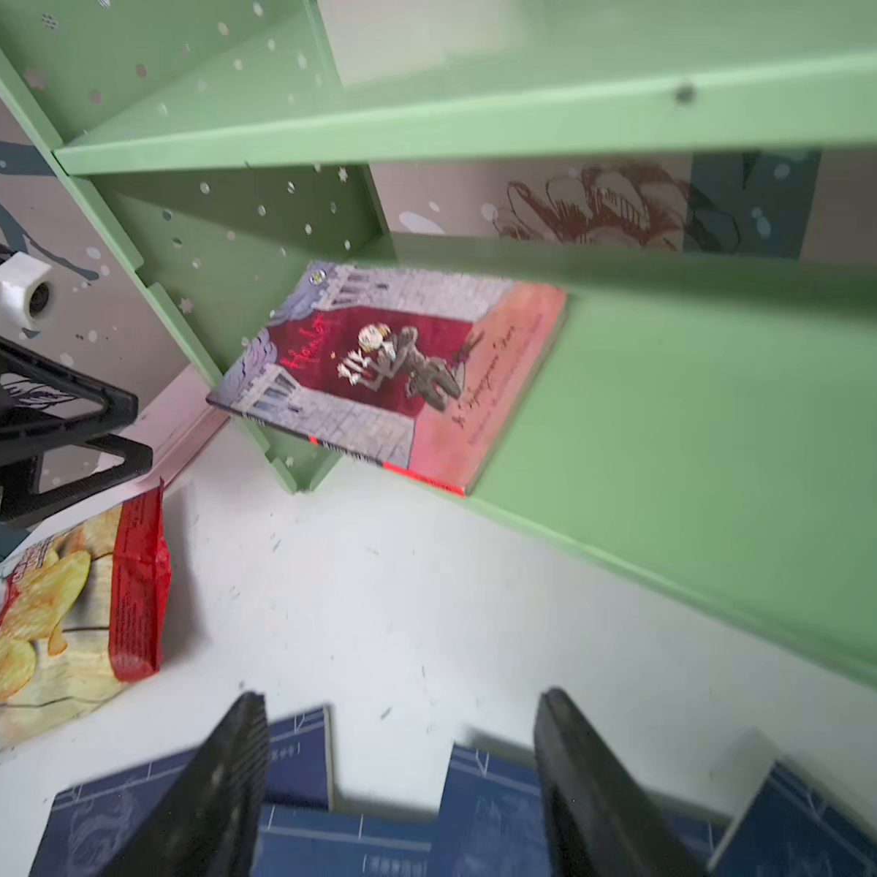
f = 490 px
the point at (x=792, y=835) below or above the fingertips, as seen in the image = Below
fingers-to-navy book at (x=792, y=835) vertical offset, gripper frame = Down: 5.4 inches
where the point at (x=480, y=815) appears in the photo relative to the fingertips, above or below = Below
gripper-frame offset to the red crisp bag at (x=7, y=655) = Left: 10.8 inches; down: 7.5 inches; forward: 6.8 inches
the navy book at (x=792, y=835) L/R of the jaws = Right
